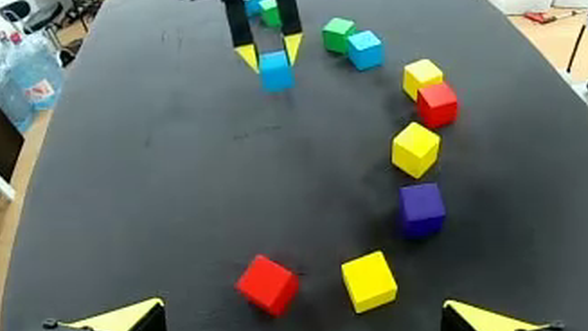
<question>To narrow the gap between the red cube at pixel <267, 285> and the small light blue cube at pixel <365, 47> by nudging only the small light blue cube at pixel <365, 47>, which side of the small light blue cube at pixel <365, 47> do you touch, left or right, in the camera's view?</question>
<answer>right</answer>
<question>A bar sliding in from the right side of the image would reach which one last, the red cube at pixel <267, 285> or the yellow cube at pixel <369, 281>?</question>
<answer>the red cube</answer>
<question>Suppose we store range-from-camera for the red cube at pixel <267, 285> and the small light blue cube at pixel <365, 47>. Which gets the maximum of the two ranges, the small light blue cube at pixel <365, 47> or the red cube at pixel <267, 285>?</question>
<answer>the small light blue cube</answer>
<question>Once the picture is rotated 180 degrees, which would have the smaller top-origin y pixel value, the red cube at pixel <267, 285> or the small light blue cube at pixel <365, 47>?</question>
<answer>the red cube</answer>
